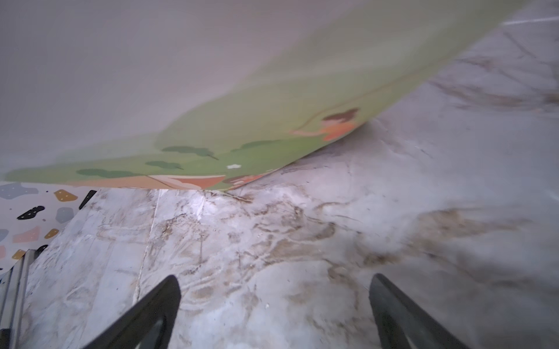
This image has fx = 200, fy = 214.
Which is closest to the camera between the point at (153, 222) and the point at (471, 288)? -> The point at (471, 288).
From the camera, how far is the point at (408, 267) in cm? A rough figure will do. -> 13 centimetres.
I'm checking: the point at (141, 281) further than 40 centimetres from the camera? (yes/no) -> No.
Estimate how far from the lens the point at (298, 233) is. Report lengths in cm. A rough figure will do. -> 18 centimetres.
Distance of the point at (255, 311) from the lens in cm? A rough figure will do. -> 16 centimetres.
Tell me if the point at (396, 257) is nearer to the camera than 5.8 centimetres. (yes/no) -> No.
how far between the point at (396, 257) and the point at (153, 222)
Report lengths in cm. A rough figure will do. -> 31 centimetres.
